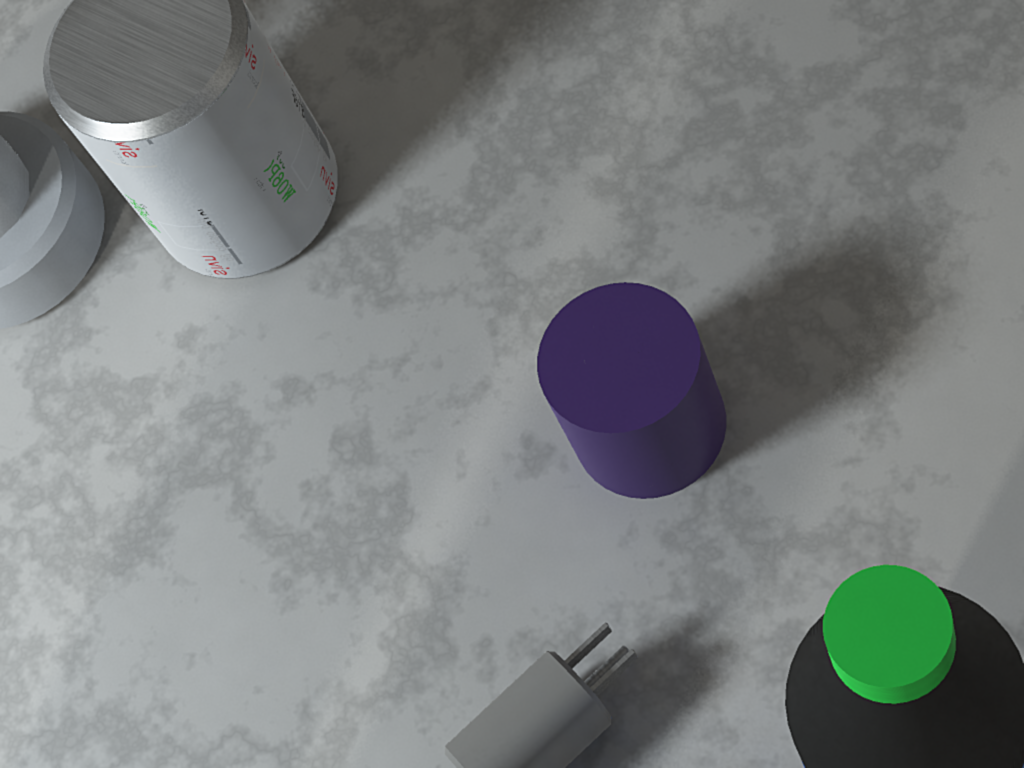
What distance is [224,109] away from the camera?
0.74 metres

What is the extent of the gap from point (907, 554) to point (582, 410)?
0.12 metres

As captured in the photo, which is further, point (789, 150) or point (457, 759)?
point (789, 150)

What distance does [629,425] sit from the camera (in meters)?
0.70

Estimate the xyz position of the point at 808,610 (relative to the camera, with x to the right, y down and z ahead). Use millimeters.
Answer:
(97, 74, 722)

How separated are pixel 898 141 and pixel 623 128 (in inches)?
4.00

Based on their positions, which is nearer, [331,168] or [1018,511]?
[1018,511]

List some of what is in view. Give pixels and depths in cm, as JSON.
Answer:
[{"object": "bottle", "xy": [905, 679], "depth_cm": 50.6}, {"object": "plug", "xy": [542, 713], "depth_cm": 68.9}]

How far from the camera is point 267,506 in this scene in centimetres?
78.5

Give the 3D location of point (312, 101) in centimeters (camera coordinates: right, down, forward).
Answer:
(-7.7, -11.0, 85.4)

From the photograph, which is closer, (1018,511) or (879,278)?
(1018,511)

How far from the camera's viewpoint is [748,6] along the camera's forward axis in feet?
2.71

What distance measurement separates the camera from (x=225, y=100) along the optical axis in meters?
0.74

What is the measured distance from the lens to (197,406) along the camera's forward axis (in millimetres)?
809

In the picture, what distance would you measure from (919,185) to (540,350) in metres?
0.16

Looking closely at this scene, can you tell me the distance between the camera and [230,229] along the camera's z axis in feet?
2.59

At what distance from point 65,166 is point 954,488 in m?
0.35

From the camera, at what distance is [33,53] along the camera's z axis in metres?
0.90
